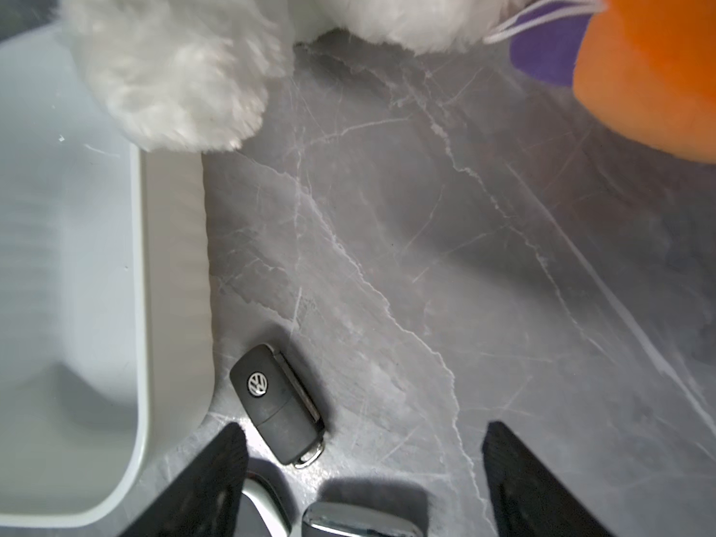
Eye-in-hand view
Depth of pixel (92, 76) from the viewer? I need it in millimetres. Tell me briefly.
Maybe 92 mm.
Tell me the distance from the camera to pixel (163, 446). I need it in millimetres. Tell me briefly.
Around 165 mm.
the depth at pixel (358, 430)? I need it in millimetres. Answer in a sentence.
I'd estimate 195 mm.
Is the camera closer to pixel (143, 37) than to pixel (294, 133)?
yes
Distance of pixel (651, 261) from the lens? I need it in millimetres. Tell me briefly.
Close to 167 mm.
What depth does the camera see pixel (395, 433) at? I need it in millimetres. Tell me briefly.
190 mm.
